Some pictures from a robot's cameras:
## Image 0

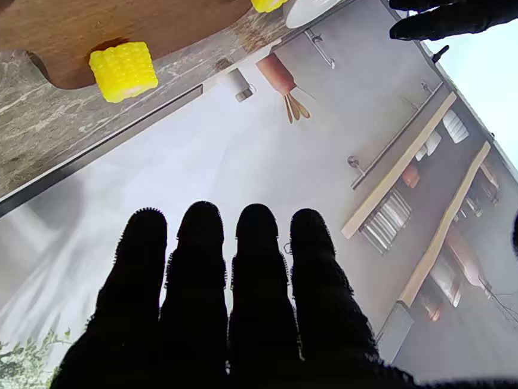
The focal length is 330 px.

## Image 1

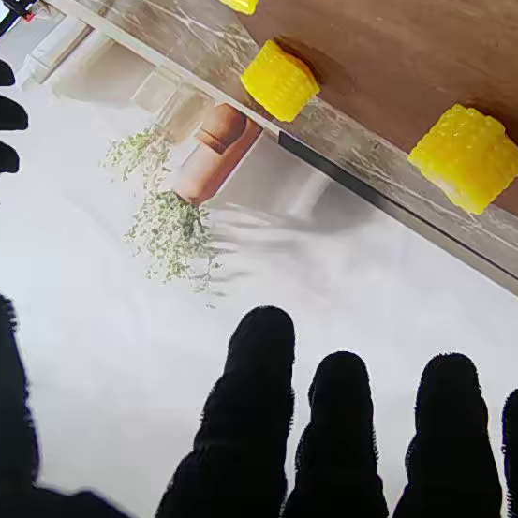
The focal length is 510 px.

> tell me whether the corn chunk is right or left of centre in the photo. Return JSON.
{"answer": "right"}
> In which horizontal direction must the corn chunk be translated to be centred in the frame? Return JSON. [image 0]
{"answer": "right"}
